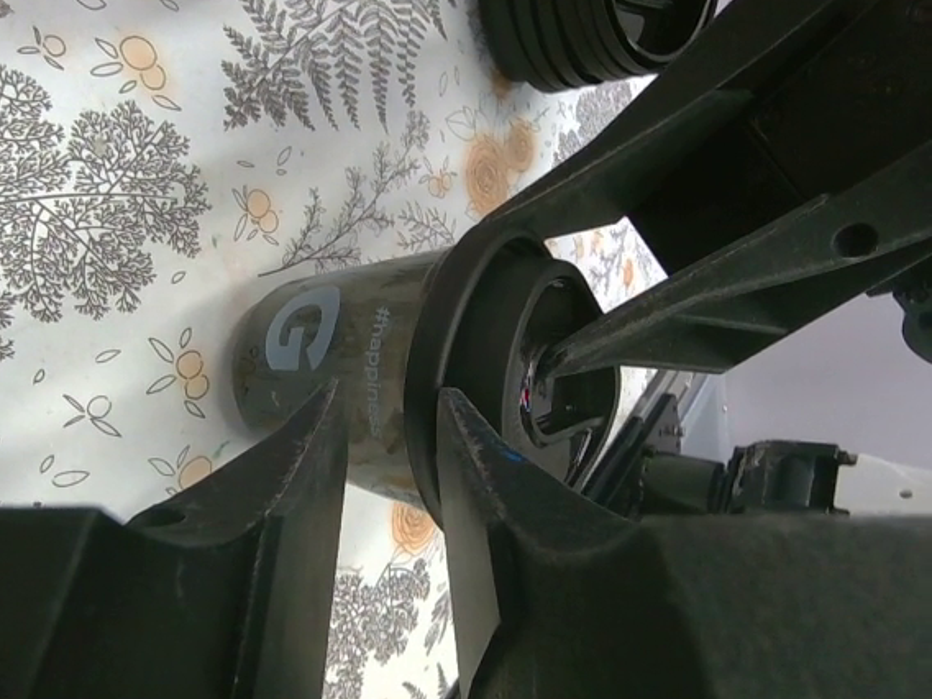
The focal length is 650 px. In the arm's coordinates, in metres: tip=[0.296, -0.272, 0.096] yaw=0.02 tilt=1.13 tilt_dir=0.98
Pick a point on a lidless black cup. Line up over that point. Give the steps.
Lidless black cup: pixel (343, 324)
Going straight down, the gripper lands at: (178, 370)
Gap right in the picture ≈ 0.017 m
Gap up in the picture ≈ 0.017 m
Picture right, in the arm's axes = (cos(yaw), sin(yaw)) = (cos(0.02), sin(0.02)) = (1.000, 0.020)
Picture up, in the arm's axes = (-sin(yaw), cos(yaw)) = (-0.020, 1.000)
Move = gap right × picture right + gap up × picture up = 0.017 × (1.000, 0.020) + 0.017 × (-0.020, 1.000) = (0.017, 0.017) m
Goal = tip + move = (0.296, -0.272) + (0.017, 0.017) = (0.313, -0.255) m
Distance to move = √(0.017² + 0.017²) = 0.024 m
Lined up already (within 0.02 m)? 0.024 ≥ 0.02, so no
